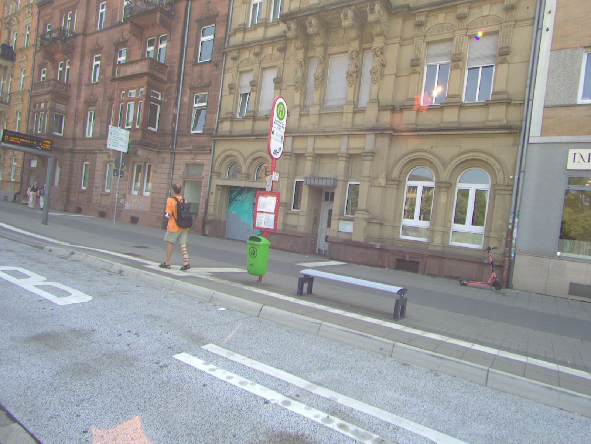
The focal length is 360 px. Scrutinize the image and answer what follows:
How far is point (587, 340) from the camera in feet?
18.4

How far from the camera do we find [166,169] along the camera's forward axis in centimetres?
2027

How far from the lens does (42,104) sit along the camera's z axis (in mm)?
27237

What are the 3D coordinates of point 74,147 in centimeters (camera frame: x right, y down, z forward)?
(-1544, -498, 2655)

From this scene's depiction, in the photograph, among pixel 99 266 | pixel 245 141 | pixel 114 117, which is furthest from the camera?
pixel 114 117

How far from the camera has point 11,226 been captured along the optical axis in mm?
13052

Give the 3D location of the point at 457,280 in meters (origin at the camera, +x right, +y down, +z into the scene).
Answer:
(5.31, 1.83, 11.63)

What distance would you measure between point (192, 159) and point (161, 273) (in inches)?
531

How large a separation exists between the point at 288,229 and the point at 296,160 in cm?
292

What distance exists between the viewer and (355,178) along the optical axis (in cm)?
1410

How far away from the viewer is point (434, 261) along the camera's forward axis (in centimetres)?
1203

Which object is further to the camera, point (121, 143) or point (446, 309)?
point (121, 143)

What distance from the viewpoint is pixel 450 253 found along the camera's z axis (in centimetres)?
1179

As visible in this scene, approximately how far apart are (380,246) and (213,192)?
9.38m

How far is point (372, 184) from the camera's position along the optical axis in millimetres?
13294

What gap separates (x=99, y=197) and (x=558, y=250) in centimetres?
2496

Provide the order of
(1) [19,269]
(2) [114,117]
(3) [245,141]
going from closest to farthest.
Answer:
1. (1) [19,269]
2. (3) [245,141]
3. (2) [114,117]

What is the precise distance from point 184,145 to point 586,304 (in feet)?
60.0

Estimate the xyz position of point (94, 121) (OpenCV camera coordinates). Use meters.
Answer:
(-13.77, -6.61, 25.92)

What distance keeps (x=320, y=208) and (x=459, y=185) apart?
18.7 ft

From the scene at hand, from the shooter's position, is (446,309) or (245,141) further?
(245,141)

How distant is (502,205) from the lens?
11125 millimetres

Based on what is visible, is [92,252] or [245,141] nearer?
[92,252]
